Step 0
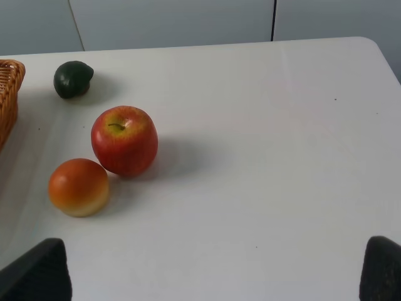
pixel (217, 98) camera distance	57 centimeters
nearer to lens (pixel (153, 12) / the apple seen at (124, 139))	the apple seen at (124, 139)
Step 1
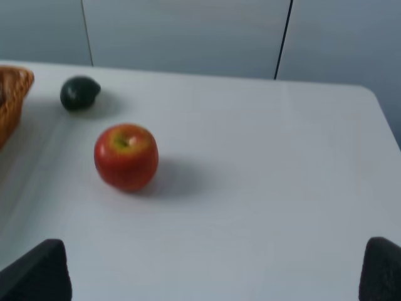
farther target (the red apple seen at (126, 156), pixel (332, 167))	pixel (332, 167)
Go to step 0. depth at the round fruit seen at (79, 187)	42 centimeters
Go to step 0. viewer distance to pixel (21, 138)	53 centimeters
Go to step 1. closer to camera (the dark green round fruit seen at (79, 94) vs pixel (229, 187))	pixel (229, 187)
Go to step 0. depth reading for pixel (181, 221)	44 centimeters
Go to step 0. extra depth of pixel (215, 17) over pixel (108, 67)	19 centimeters
